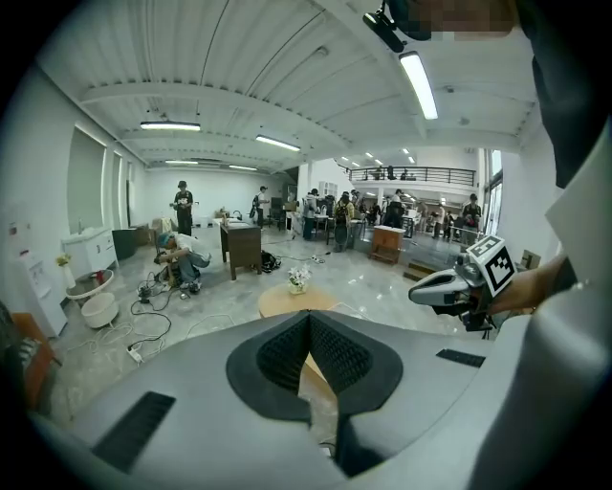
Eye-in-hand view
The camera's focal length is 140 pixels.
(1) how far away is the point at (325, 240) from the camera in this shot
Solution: Approximately 486.5 centimetres.
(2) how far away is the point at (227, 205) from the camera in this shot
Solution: Approximately 605.3 centimetres.
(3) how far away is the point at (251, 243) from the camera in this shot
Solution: Approximately 209.1 centimetres.
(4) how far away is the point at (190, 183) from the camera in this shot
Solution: Approximately 508.6 centimetres.
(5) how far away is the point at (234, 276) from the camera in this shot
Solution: Approximately 201.9 centimetres.
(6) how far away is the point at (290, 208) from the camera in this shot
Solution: Approximately 605.4 centimetres.
